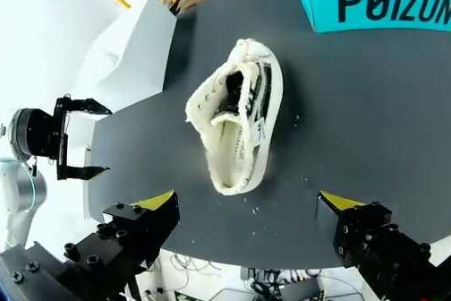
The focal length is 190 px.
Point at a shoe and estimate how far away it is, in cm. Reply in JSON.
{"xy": [237, 118], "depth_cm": 24.3}
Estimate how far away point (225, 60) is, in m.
0.383
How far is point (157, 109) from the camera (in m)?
0.416
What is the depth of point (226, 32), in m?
0.408
